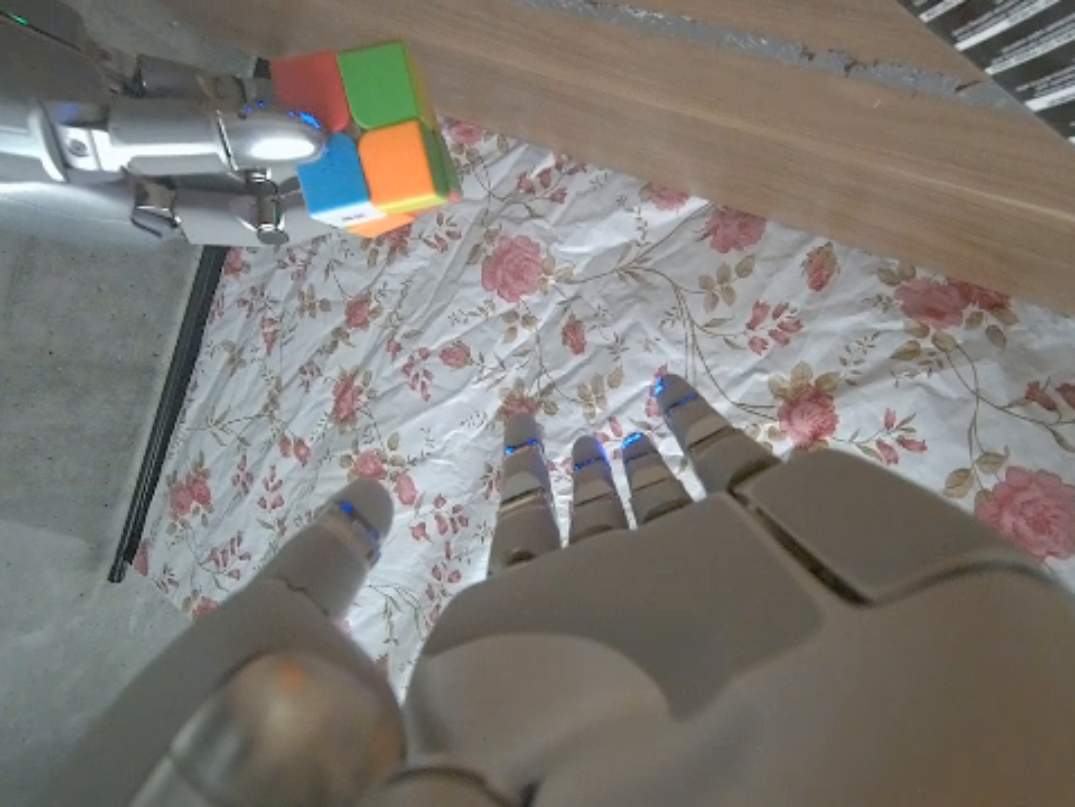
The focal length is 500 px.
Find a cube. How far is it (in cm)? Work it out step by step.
Position in the image: (332, 178)
Edges: (304, 197), (364, 173)
Apparent span = √((364 - 304)² + (197 - 173)²) = 65 px
True span ≈ 2.3 cm
Distance = focal length × true span / apparent span = 500 × 2.3 / 65 = 17.7 cm
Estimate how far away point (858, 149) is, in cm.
35.3
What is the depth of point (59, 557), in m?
0.860
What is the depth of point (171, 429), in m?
0.884
